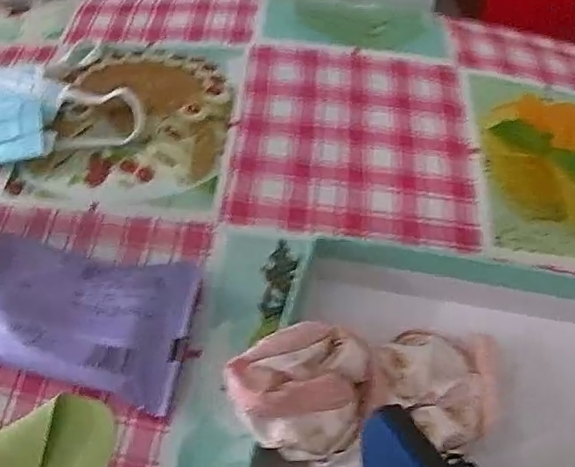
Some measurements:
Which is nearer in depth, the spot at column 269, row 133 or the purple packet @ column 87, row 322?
The purple packet @ column 87, row 322
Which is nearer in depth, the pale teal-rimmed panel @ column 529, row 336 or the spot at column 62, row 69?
The pale teal-rimmed panel @ column 529, row 336
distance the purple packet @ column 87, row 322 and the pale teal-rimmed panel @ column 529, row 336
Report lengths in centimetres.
Approx. 19 cm
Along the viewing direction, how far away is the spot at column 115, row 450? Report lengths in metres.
Approx. 0.19 m
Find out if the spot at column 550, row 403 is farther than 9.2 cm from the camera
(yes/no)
Yes
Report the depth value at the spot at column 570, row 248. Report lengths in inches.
Approx. 9 in
